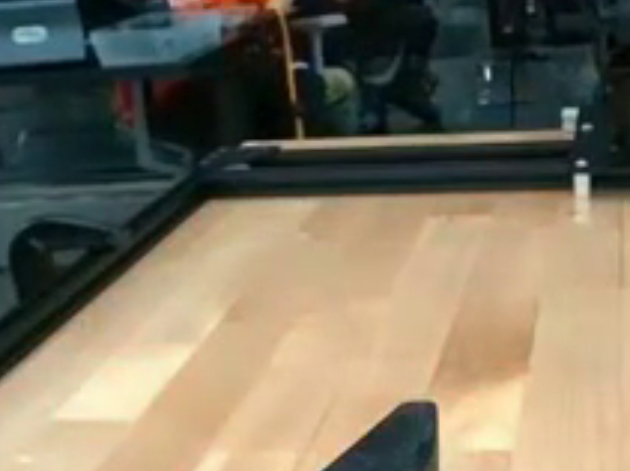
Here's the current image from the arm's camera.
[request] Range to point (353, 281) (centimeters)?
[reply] Somewhere near 62.5 centimeters.
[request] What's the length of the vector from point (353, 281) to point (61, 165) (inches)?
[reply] It's about 144.3 inches.
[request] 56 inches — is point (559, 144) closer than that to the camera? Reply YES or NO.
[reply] YES
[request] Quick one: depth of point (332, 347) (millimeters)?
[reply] It's roughly 544 millimeters from the lens.
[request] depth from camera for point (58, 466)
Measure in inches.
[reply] That's 18.3 inches.
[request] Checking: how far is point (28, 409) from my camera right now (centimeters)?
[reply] 52.2 centimeters.
